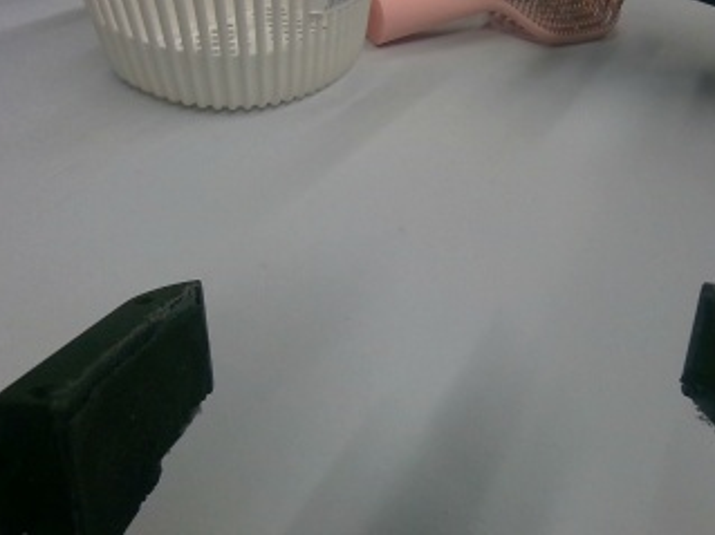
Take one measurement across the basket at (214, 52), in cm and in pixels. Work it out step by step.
Actual span ~ 12.5 cm
Edges: (106, 53), (357, 53)
Apparent span = 357 - 106 = 251 px
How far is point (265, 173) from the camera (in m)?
0.22
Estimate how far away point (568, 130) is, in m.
0.29
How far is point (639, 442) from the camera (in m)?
0.17
